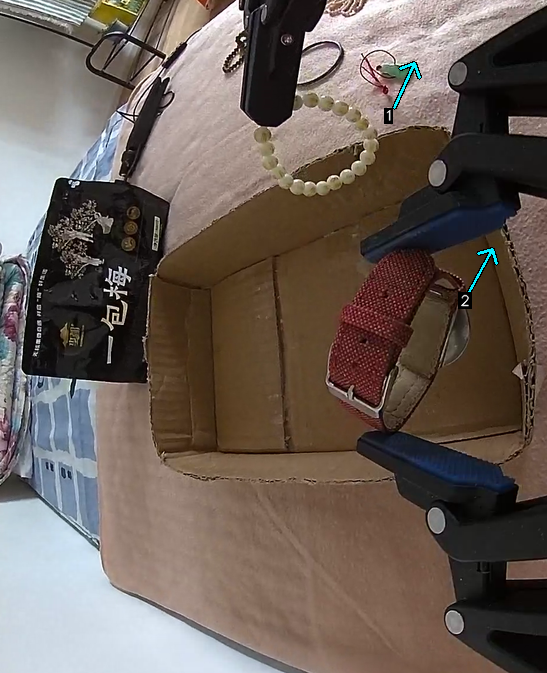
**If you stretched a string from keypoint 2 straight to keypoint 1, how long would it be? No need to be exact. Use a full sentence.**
Keypoint 2 and keypoint 1 are 19 cm apart.

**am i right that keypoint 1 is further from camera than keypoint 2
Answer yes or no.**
Yes

